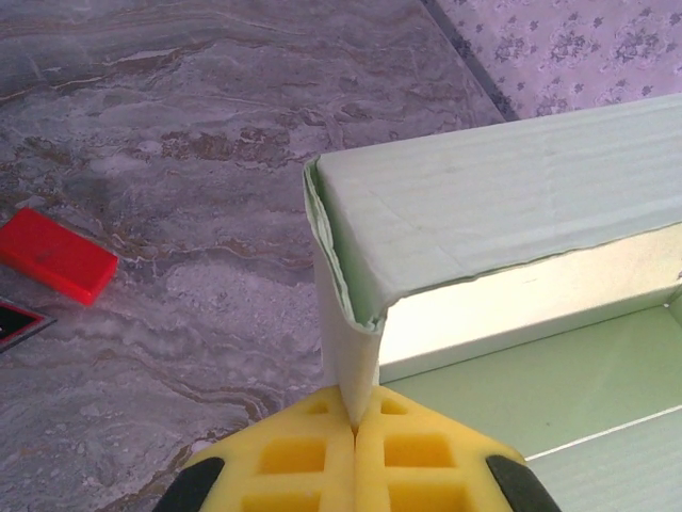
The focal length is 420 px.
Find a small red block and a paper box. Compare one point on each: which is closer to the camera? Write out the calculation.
Small red block: at (38, 248), depth ≈ 24.5 cm
Paper box: at (470, 244), depth ≈ 6.9 cm
Compare the depths: 6.9 < 24.5
Answer: paper box
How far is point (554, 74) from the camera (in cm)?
63.6
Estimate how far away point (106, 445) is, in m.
0.252
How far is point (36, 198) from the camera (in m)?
0.280
